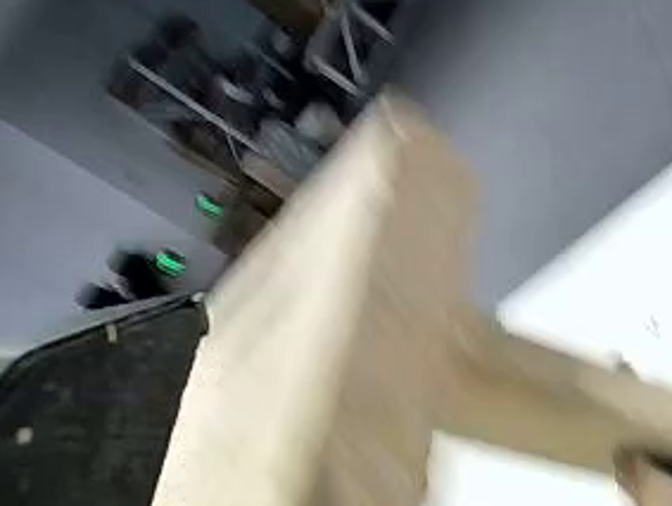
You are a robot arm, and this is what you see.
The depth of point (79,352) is 8 cm.
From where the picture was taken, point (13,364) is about 7 cm away.
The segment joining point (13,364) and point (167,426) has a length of 3 cm.
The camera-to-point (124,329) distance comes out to 9 cm.
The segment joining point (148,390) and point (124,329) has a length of 1 cm.
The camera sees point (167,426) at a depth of 10 cm.
